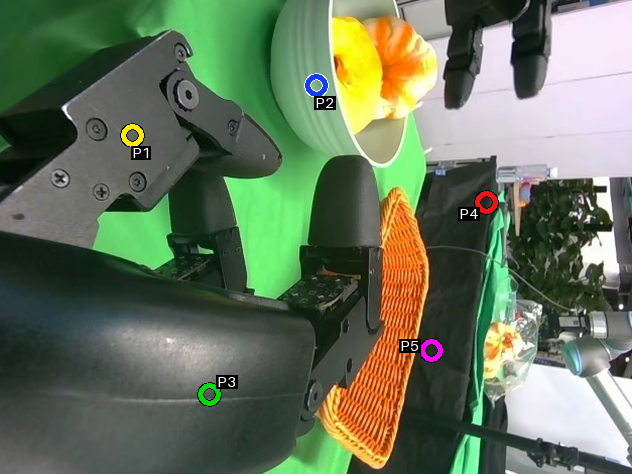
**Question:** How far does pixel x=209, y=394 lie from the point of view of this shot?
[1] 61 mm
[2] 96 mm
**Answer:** 1

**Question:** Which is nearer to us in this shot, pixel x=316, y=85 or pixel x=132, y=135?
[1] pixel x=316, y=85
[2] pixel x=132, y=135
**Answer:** 2

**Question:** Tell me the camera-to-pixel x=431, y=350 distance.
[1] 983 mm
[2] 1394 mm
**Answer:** 1

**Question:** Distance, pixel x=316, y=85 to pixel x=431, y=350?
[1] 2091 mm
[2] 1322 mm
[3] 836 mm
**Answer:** 3

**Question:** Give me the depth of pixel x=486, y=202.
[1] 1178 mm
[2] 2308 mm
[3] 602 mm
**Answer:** 1

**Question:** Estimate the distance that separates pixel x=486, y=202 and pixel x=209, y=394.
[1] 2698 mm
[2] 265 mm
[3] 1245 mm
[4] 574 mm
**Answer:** 3

